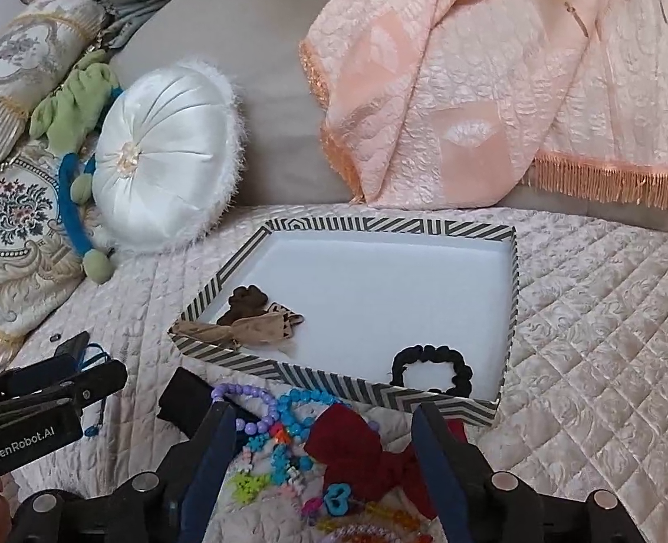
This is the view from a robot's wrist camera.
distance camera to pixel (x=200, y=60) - 23.2 in
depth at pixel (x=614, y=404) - 8.3 in
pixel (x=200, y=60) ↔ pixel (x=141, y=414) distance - 24.8 in
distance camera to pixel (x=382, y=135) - 19.4 in
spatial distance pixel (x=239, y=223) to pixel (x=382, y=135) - 11.6 in
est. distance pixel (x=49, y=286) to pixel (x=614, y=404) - 34.3 in
